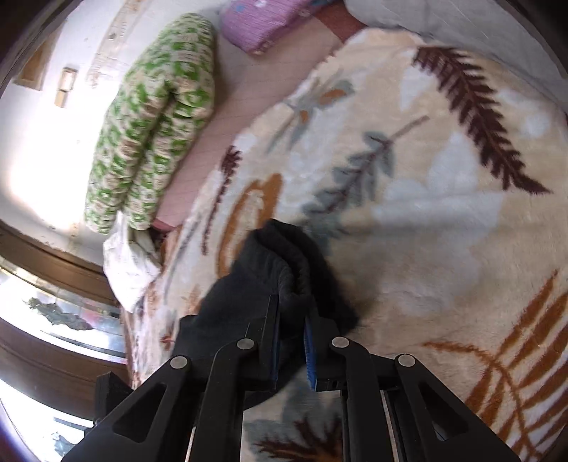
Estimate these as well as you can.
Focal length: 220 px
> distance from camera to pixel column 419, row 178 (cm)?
Approximately 12.2cm.
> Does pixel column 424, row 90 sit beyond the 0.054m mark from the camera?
Yep.
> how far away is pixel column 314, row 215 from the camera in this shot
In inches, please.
Approximately 7.3in.
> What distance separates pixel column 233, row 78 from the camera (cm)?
Approximately 29.8cm.
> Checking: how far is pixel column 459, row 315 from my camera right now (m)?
Approximately 0.083m.
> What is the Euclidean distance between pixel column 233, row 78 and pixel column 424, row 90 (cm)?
Approximately 32.1cm.
